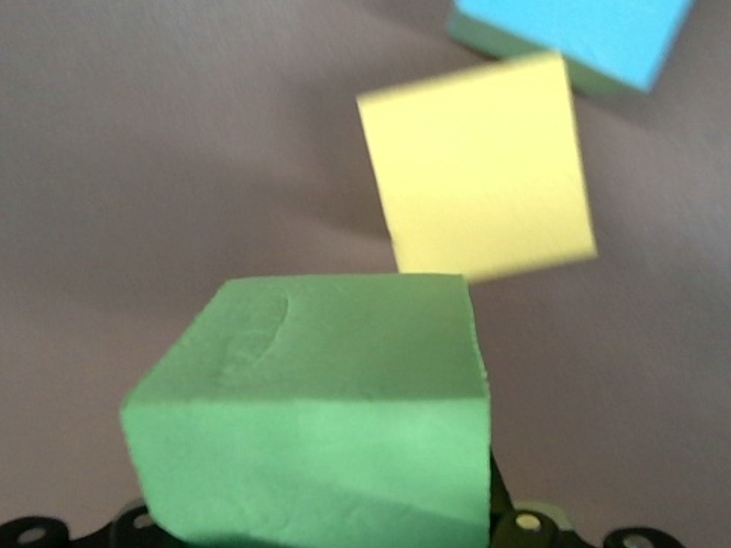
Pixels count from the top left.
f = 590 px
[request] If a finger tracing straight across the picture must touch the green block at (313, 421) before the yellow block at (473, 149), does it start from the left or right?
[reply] left
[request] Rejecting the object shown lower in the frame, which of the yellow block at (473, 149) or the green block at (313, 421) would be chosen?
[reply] the yellow block
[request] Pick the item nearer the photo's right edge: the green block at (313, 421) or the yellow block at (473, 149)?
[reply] the yellow block
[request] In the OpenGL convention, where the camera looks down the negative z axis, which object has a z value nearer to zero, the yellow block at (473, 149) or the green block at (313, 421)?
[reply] the green block
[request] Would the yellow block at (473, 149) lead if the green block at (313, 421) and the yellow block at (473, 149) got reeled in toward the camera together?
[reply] no
